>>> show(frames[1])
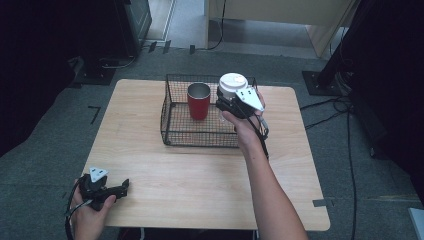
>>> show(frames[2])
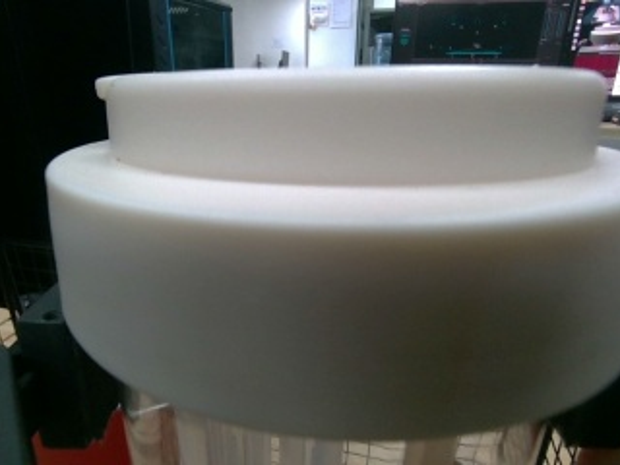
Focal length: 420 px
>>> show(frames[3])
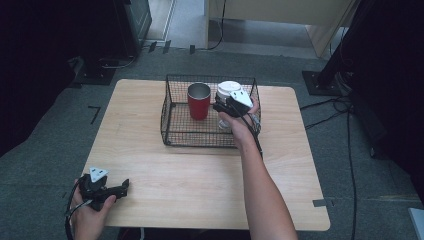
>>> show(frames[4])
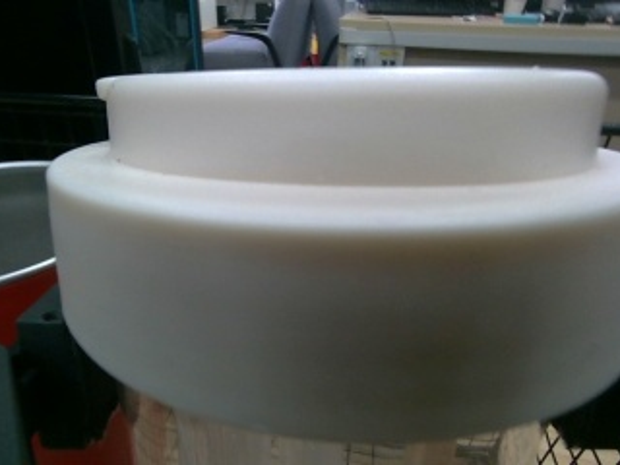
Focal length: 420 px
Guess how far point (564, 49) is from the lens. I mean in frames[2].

1.60 m.

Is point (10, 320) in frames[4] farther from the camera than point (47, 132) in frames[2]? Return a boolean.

False

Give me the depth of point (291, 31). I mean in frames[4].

3.01 m.

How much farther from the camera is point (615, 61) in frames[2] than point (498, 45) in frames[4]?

0.32 m.

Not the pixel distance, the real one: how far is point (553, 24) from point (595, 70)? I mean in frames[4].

0.18 m.

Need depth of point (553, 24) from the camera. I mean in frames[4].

1.28 m.

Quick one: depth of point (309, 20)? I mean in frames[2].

3.05 m.

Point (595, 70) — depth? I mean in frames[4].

1.25 m.

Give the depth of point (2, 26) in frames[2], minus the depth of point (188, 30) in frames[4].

-0.50 m.

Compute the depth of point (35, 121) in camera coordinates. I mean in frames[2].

1.16 m.

